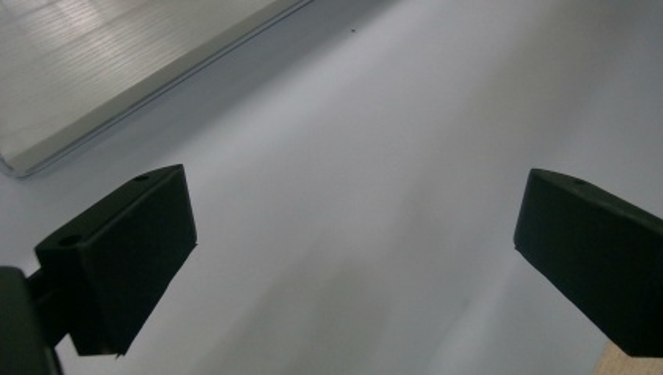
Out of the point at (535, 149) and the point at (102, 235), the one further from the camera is the point at (535, 149).
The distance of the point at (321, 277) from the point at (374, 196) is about 4.5 centimetres.
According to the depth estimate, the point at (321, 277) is 13.8 centimetres from the camera.
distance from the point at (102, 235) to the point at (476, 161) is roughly 15.6 centimetres
